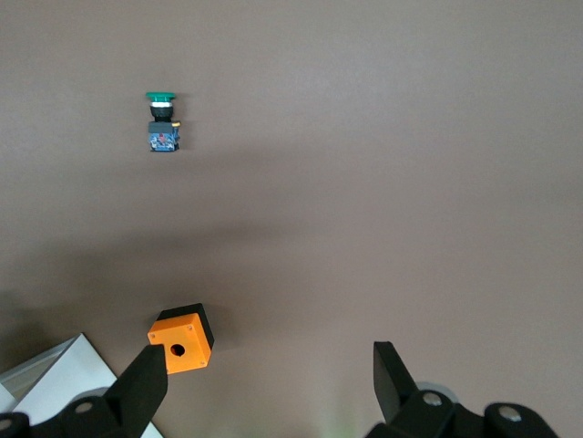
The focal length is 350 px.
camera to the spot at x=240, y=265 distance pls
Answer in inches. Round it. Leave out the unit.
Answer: 22
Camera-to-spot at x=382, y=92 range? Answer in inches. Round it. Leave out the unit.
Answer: 20
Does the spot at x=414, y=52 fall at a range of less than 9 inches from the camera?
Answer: No.
